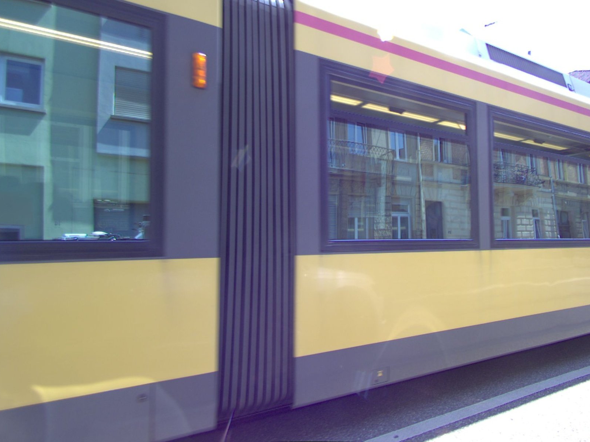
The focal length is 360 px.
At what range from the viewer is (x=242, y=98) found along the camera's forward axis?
7.32 feet

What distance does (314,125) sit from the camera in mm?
2461

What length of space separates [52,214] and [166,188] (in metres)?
0.57

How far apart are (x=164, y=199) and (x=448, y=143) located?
5.35m

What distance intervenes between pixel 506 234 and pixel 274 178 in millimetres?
2426

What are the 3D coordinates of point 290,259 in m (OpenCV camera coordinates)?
(-0.03, 0.24, 2.33)

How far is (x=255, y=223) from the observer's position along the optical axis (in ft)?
7.40

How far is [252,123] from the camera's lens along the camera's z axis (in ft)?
7.24

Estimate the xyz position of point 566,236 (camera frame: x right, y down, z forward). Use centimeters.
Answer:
(305, 17, 390)

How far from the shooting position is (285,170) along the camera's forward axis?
7.66 ft

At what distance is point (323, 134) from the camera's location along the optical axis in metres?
2.57

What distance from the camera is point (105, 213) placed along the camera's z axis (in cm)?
204

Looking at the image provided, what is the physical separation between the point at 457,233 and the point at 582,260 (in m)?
1.88

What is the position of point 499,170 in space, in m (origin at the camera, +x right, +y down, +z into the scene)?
(1.99, -0.47, 3.42)

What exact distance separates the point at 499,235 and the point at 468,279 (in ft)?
1.91

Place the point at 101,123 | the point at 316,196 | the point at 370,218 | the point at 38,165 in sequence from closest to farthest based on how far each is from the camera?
the point at 38,165 → the point at 101,123 → the point at 316,196 → the point at 370,218

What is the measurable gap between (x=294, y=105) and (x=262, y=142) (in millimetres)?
335

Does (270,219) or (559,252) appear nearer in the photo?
(270,219)

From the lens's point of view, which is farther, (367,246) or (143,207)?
(367,246)

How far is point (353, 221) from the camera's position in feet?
8.36

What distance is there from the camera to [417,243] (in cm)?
281

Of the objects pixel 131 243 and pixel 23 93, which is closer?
pixel 131 243

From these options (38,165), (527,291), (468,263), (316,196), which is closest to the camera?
(38,165)
